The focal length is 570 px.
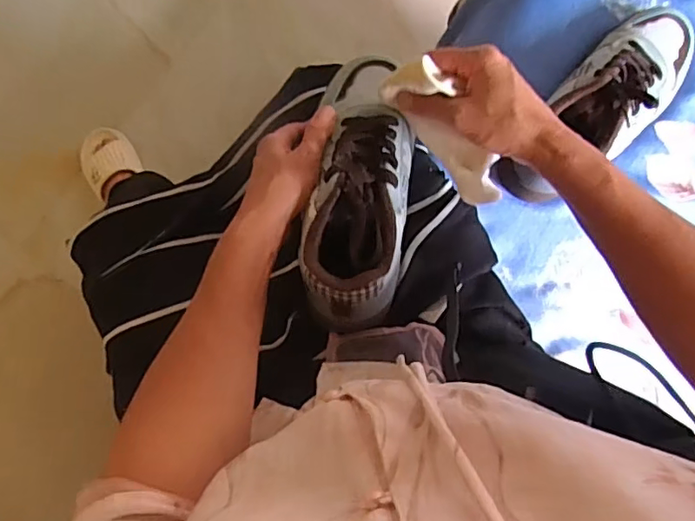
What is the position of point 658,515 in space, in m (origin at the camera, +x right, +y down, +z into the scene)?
(0.123, 0.101, 0.231)

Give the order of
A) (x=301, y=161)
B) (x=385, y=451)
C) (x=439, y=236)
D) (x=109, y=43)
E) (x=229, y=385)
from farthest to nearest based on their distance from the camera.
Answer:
(x=109, y=43) → (x=439, y=236) → (x=301, y=161) → (x=229, y=385) → (x=385, y=451)

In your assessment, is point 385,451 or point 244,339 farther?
point 244,339

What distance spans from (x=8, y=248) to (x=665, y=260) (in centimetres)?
120.8

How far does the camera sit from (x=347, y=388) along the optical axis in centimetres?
35.4

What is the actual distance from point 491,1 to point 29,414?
3.880ft

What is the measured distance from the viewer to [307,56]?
1.278m

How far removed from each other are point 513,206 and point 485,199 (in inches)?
6.15

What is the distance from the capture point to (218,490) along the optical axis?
0.326 m

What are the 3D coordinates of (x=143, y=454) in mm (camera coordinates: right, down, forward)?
(-127, 121, 360)

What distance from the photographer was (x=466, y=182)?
48.8 cm

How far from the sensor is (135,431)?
1.213 feet

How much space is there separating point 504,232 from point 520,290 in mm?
68

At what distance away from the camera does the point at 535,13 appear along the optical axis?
0.641 meters

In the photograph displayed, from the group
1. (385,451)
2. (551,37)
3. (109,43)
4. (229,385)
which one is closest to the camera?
(385,451)

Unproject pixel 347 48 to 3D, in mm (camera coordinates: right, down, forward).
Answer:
(1, -494, 1292)

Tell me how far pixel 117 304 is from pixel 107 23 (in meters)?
0.738

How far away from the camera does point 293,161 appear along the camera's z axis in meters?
0.482

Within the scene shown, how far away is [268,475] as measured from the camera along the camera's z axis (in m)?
0.328

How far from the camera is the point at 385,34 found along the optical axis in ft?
4.258

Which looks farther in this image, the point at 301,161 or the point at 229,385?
the point at 301,161

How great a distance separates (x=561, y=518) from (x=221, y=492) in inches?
7.12

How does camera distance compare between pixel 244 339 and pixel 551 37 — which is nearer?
pixel 244 339
